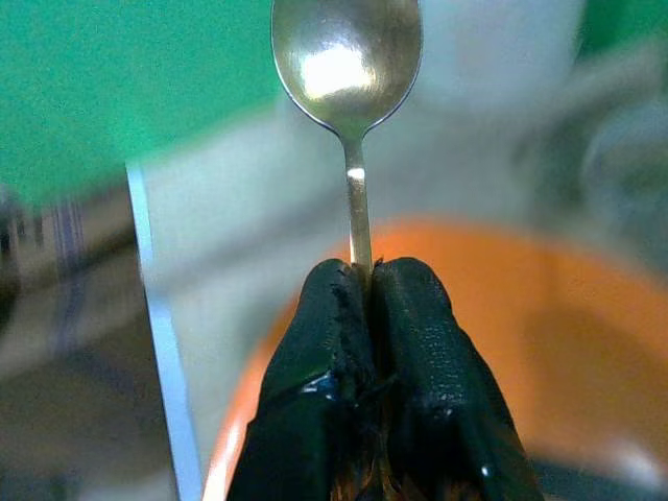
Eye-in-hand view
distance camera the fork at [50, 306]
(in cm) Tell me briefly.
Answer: I don't see a fork.
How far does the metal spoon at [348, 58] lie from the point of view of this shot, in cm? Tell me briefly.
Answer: That's 11.7cm.
